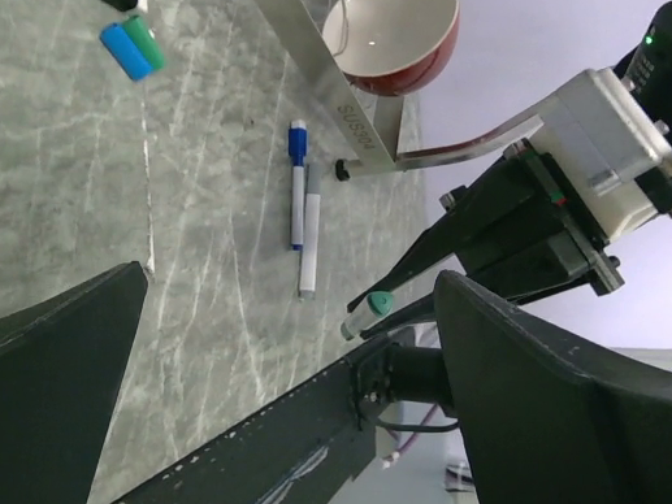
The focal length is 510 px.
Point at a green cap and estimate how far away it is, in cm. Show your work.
Pixel: (150, 39)
Edge pixels: (129, 17), (162, 66)
Size in the image = √((162 - 129)² + (66 - 17)²) = 59 px
Physical size ≈ 3.1 cm
Depth = focal length × physical size / size in the image = 510 × 3.1 / 59 = 26.8 cm
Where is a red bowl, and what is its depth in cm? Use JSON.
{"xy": [394, 30], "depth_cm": 45.3}
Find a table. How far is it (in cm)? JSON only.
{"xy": [51, 190], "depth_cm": 23.9}
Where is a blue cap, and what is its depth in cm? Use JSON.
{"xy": [125, 48], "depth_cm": 27.2}
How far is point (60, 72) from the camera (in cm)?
24.5
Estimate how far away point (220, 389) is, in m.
0.34
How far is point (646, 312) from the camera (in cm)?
71.9
